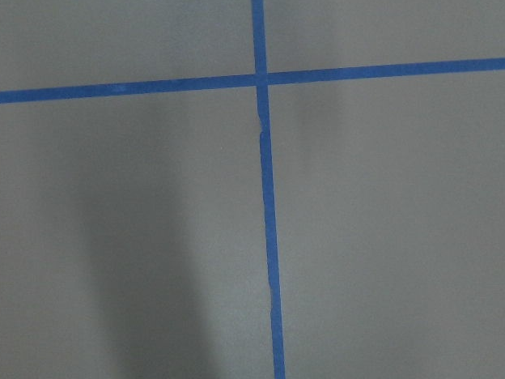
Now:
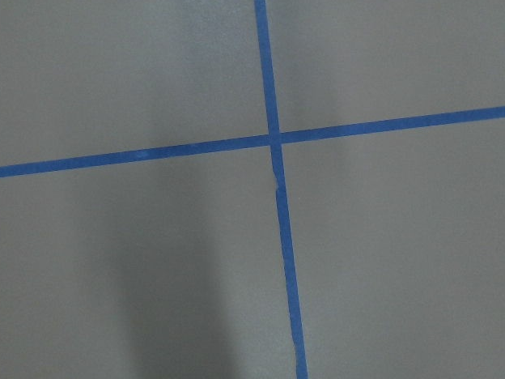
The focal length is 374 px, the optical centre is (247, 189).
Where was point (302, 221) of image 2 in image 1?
[285, 167]
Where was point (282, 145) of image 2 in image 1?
[269, 86]
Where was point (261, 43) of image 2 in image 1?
out of view
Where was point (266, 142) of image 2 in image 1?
[252, 82]
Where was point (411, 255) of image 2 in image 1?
[391, 206]
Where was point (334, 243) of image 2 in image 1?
[316, 190]
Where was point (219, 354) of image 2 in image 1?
[195, 295]
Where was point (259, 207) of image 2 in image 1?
[241, 151]
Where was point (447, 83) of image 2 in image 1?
[444, 29]
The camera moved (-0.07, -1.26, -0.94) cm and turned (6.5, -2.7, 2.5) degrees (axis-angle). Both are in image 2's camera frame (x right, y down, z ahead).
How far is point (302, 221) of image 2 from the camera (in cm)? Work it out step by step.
Same point in image 1: (285, 167)
Lens distortion: small
Corrected for the turn = (285, 167) rotated by (-6.5, 2.7, -2.5) degrees = (303, 207)
Shift in y = 207 − 221 = -14 px
Pixels from centre = 207 − 189 = 18 px
Depth = (focal length × move down − pixels from centre × move ahead) / shift = (374 × (-1.26) − 18 × (-0.94)) / (-14) = (-471.24 − (-16.92)) / (-14) = -454.32 / (-14) = 32.5 cm
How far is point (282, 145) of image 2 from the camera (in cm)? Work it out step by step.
Same point in image 1: (269, 86)
Lens distortion: small
Corrected for the turn = (269, 86) rotated by (-6.5, 2.7, -2.5) degrees = (282, 129)
Shift in y = 129 − 145 = -16 px
Pixels from centre = 129 − 189 = -60 px
Depth = (focal length × move down − pixels from centre × move ahead) / shift = (374 × (-1.26) − (-60) × (-0.94)) / (-16) = (-471.24 − 56.4) / (-16) = -527.64 / (-16) = 33.0 cm
